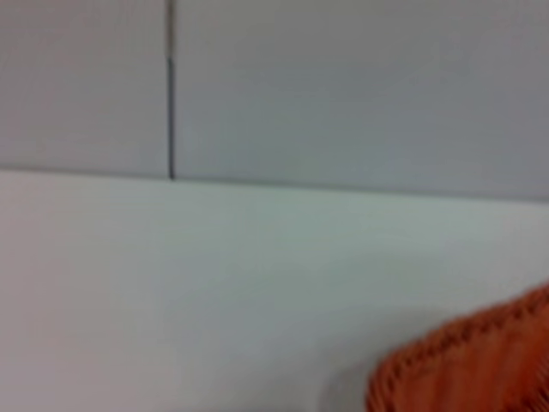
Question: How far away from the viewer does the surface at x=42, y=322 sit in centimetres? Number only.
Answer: 37.7

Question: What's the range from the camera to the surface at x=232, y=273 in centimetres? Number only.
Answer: 42.4

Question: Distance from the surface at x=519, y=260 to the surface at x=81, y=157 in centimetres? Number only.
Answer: 40.0

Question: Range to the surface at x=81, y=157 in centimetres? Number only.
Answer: 48.1

